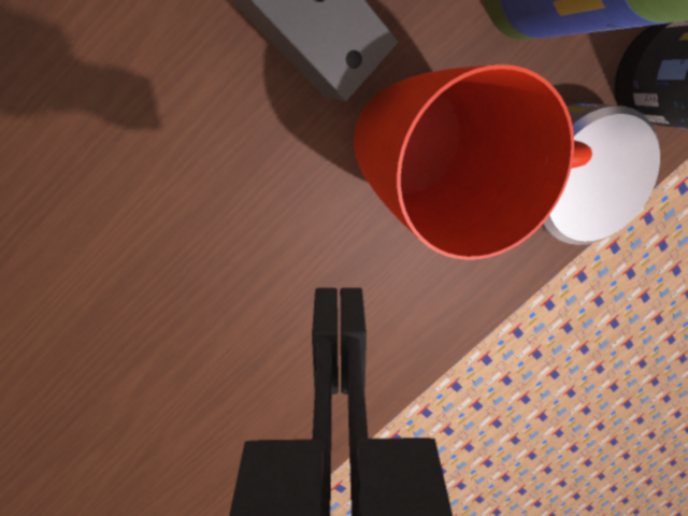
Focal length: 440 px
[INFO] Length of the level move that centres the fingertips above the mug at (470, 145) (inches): 3
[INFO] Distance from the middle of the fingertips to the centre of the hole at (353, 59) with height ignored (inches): 3
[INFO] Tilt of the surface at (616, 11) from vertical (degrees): 0
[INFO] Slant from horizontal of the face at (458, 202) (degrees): 85
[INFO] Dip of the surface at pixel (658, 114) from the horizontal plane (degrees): 90
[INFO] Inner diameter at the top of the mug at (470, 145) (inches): 3
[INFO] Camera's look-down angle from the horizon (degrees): 64
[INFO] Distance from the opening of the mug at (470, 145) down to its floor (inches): 3
